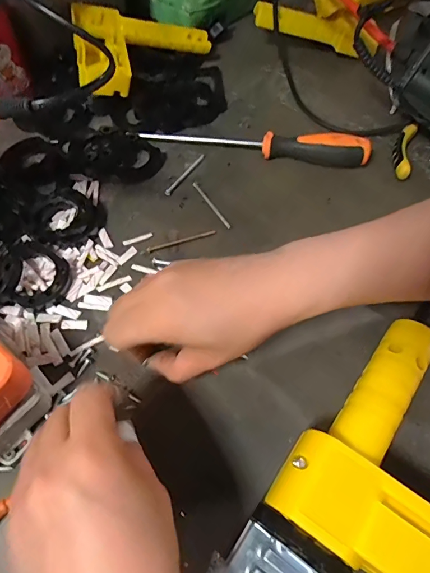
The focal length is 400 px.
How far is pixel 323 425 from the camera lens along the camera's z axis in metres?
0.273

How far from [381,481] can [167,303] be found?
151mm

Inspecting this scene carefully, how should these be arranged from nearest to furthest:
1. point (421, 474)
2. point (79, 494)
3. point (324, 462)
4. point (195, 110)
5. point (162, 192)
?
point (79, 494), point (324, 462), point (421, 474), point (162, 192), point (195, 110)

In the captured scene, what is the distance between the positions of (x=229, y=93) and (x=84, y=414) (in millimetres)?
403

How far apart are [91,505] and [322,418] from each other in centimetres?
17.0

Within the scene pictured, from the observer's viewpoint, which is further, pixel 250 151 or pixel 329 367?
pixel 250 151

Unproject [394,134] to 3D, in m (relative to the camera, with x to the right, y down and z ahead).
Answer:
(0.190, -0.160, 0.426)

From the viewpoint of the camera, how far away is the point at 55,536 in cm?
15.6

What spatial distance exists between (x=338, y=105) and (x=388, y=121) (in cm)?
5.8

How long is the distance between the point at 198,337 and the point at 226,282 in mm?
36

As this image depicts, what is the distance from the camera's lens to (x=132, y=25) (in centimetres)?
45.4

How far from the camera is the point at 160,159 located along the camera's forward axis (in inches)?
16.08

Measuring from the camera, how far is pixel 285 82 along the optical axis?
0.467 m

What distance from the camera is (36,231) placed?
33.6 centimetres

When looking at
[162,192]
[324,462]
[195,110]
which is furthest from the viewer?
[195,110]

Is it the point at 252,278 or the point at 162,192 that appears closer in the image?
the point at 252,278

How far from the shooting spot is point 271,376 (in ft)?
0.942

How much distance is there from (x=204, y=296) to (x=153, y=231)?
0.505 ft

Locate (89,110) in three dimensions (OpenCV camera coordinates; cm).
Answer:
(-13.5, -19.1, 43.8)

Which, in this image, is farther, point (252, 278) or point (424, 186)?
point (424, 186)

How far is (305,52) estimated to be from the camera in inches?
19.19

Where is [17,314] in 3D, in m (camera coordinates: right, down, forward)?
(-0.155, 0.022, 0.312)

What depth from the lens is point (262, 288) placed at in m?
0.228
